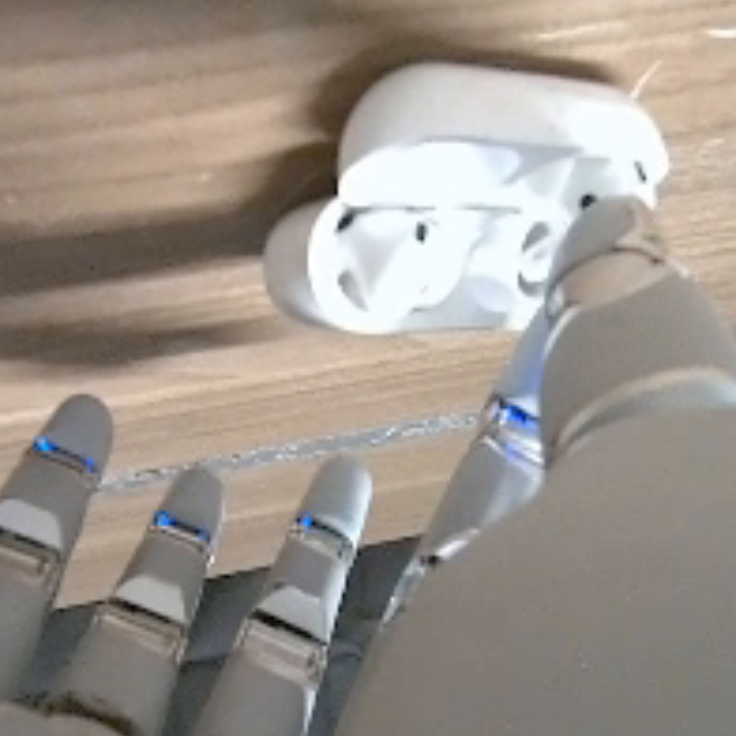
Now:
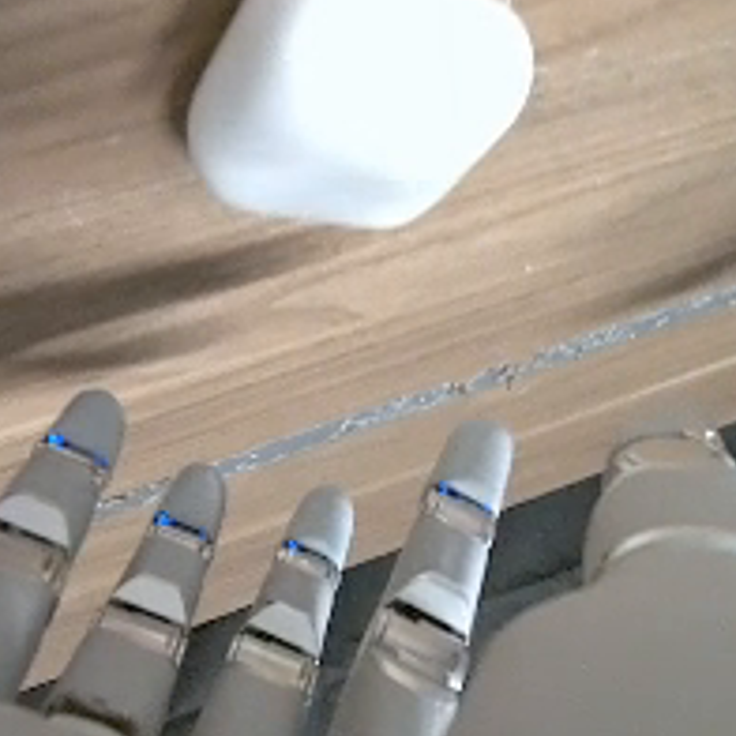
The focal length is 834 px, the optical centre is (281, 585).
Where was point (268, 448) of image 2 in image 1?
[308, 445]
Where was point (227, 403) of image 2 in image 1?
[275, 405]
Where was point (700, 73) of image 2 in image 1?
out of view
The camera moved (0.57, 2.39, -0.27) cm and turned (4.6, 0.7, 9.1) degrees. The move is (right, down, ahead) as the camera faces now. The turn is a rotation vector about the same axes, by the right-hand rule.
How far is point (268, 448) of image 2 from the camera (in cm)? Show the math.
Match in image 1: (308, 445)
Lens distortion: small, but non-square pixels can throw off triangulation
Depth by eye ≈ 31.6 cm
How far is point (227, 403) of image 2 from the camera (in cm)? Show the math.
Match in image 1: (275, 405)
Lens distortion: small, but non-square pixels can throw off triangulation
Depth by eye ≈ 26.5 cm
